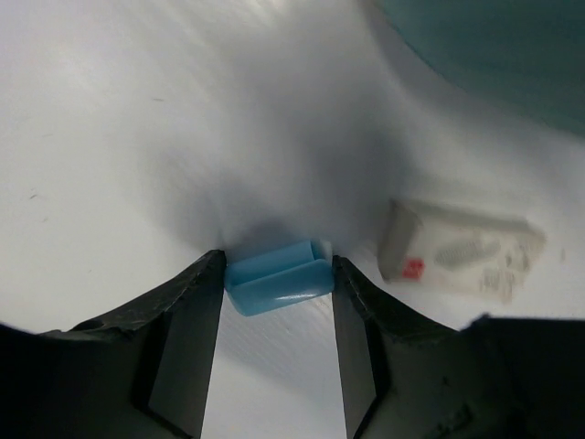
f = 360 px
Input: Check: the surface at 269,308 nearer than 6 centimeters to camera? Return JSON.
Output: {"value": false}
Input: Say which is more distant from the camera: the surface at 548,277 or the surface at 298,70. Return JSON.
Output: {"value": "surface at 548,277"}
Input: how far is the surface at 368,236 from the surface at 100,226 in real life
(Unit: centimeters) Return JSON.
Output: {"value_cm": 11.0}
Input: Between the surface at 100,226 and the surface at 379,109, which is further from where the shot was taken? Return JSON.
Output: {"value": "surface at 100,226"}
